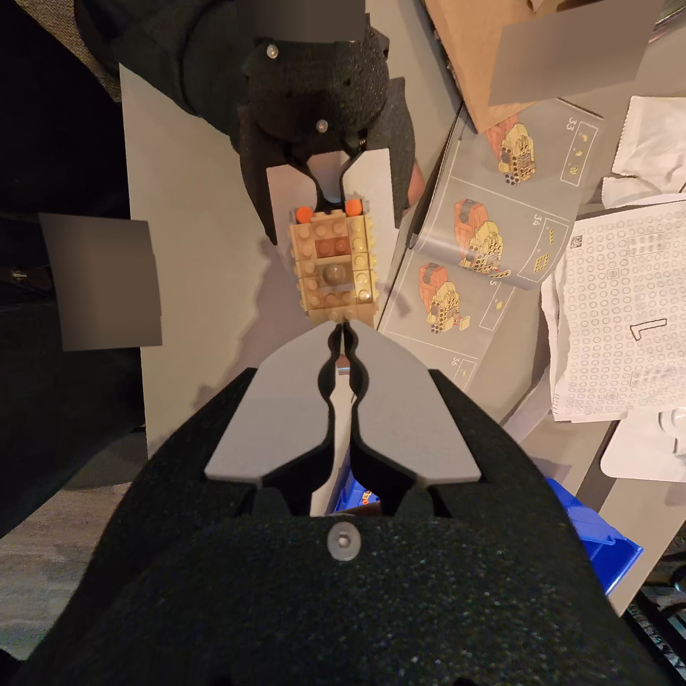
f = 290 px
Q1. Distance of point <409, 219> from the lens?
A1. I'd estimate 11 inches.

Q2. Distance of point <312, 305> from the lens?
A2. I'd estimate 6 inches.

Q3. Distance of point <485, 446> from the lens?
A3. I'd estimate 3 inches.

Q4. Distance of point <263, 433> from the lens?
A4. I'd estimate 3 inches.

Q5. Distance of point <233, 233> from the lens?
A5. I'd estimate 11 inches.

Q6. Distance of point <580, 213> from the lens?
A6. I'd estimate 11 inches.

